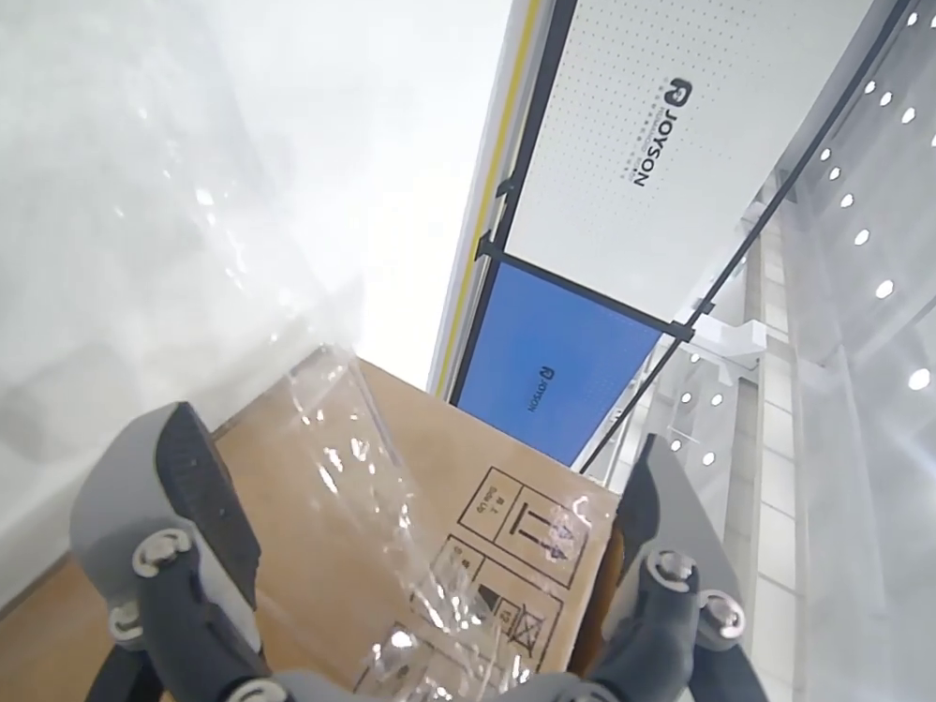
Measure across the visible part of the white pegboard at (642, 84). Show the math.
True size ≈ 92.5 cm
Edge pixels: (564, 51), (786, 144)
Size in the image = sqrt((786 - 564)^2 + (144 - 51)^2) = 241 px
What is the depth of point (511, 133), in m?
1.974
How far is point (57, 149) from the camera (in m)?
0.094
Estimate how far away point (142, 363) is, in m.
0.142
